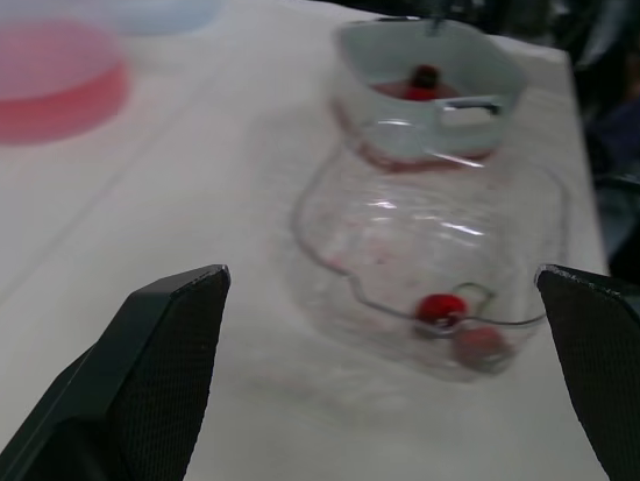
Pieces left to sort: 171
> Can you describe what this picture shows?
Two dark gripper fingers reach over a white-covered table holding a clear wavy-rimmed bowl with small red fruit, a pale container with something red in it, and a blurry pink container at the left.
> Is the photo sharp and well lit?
No, it is rather blurry and the lighting is somewhat dim.
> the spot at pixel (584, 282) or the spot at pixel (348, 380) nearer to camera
the spot at pixel (584, 282)
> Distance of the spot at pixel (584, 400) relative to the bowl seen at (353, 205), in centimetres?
about 29.7 centimeters
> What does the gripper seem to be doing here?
It seems to be reaching toward the small red fruit in the clear bowl, perhaps to pick it up.
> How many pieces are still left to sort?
There are 171 pieces left to sort.
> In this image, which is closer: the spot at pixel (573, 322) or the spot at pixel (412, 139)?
the spot at pixel (573, 322)
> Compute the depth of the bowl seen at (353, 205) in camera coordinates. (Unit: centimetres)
about 36.9 centimeters
